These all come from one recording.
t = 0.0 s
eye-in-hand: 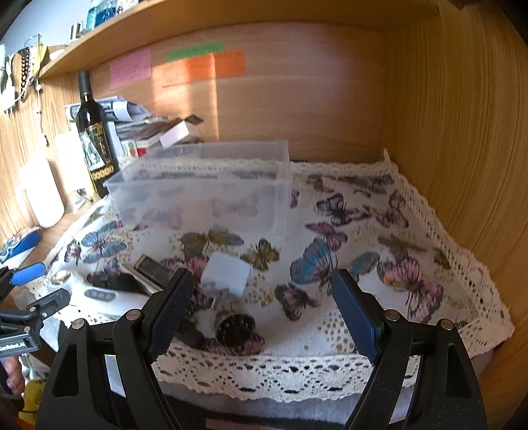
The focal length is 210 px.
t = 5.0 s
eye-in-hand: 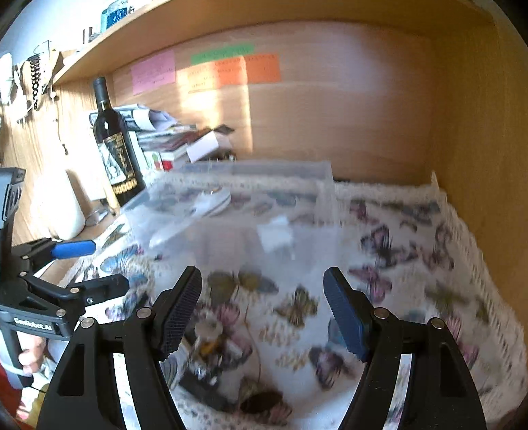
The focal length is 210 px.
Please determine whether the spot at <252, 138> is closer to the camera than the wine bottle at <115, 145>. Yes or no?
No.
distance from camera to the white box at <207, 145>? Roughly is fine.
Approximately 38 cm.
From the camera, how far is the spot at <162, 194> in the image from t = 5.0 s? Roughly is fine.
Approximately 38 cm.
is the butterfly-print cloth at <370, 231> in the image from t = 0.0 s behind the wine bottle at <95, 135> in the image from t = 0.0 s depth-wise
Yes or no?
No.
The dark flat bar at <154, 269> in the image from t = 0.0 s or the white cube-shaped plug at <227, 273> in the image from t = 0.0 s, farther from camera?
The dark flat bar is the farther one.
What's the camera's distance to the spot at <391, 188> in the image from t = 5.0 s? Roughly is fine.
Roughly 33 cm.
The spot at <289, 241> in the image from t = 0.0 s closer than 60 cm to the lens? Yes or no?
Yes.
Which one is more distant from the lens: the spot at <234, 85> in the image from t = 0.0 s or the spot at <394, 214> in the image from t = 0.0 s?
The spot at <234, 85> in the image from t = 0.0 s is the farther one.
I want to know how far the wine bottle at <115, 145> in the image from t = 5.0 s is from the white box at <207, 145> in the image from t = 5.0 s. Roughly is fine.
That's roughly 18 cm.
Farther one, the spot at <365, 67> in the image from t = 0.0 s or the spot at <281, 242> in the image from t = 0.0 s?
The spot at <365, 67> in the image from t = 0.0 s is further away.
